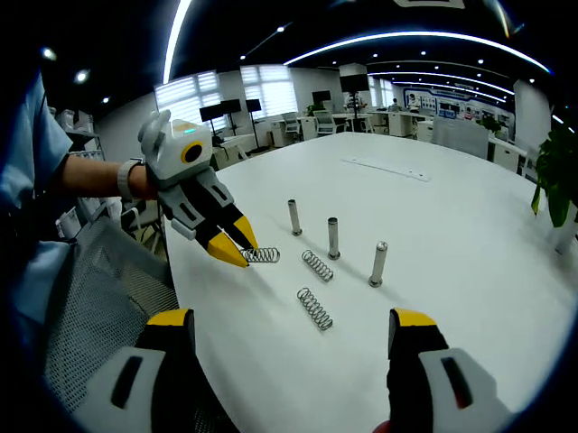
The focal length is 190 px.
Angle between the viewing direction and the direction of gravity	59°
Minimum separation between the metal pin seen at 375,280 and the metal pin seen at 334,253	2 inches
